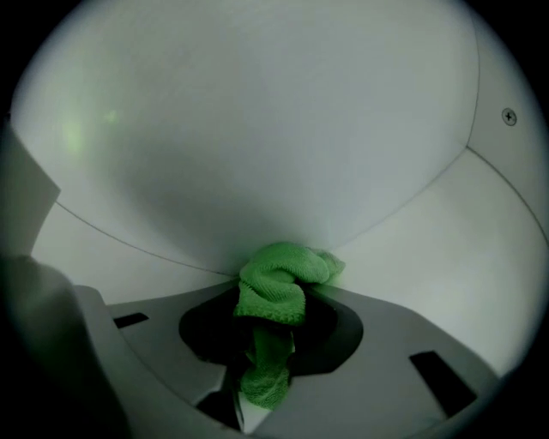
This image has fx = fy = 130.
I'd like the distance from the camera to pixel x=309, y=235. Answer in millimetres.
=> It's 92 mm away.
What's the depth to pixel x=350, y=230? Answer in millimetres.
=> Maybe 96 mm.
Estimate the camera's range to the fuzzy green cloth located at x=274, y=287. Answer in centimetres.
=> I'd say 8 cm.
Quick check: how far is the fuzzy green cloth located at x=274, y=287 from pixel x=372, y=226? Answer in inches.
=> approx 4 in
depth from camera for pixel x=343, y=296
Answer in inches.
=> That's 3 in.
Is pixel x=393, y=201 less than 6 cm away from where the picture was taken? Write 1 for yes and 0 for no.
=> 0
